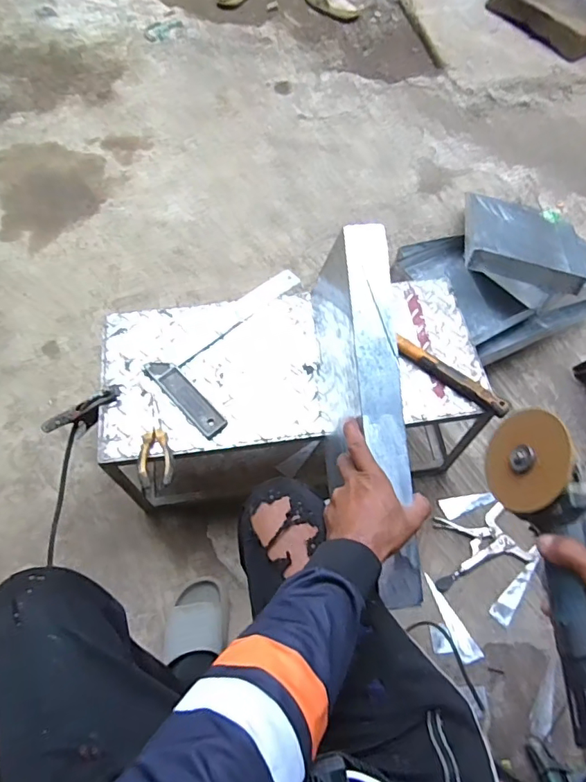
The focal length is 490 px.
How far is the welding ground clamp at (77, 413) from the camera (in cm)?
86.4
